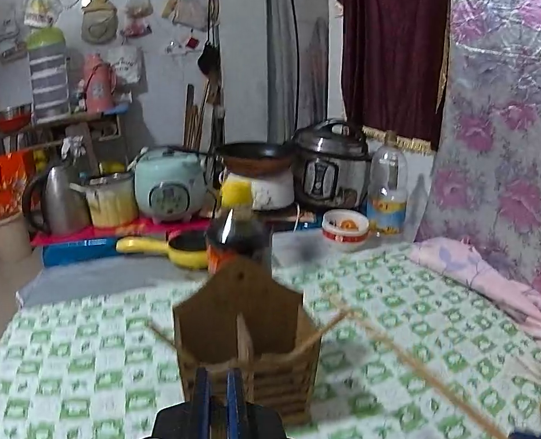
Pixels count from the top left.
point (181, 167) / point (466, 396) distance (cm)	89
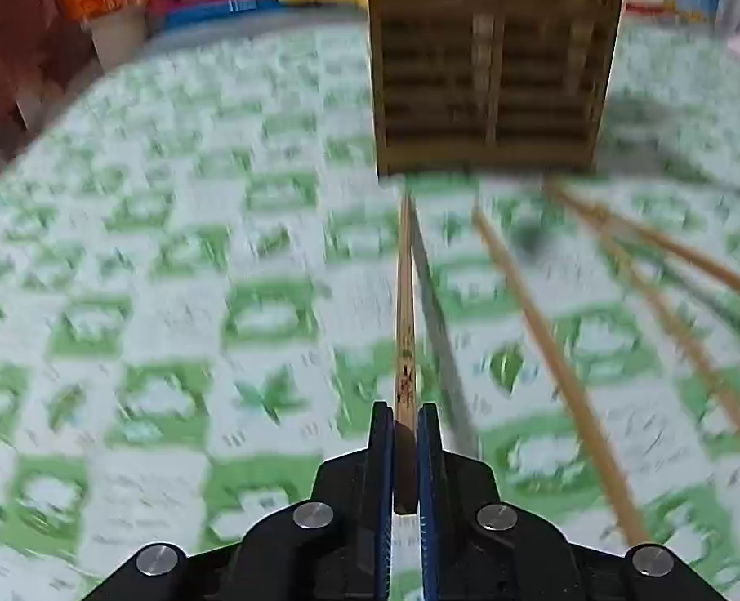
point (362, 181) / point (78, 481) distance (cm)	22
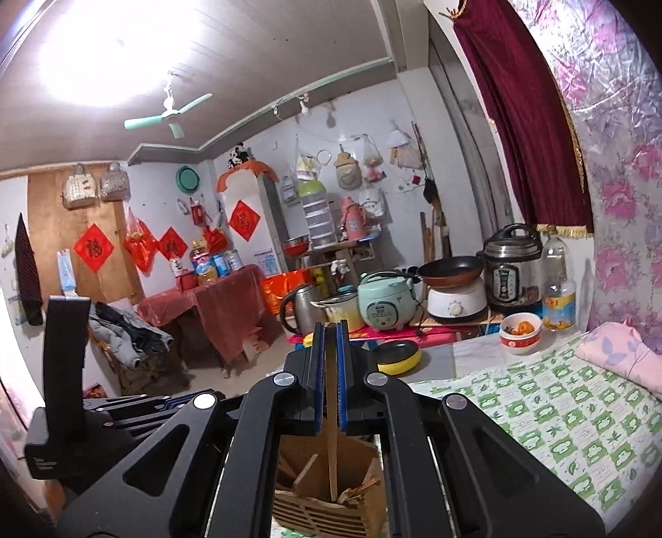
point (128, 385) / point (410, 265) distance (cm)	276
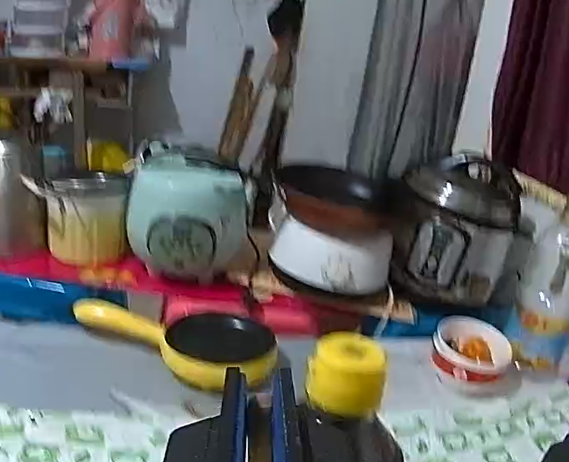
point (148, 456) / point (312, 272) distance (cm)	47
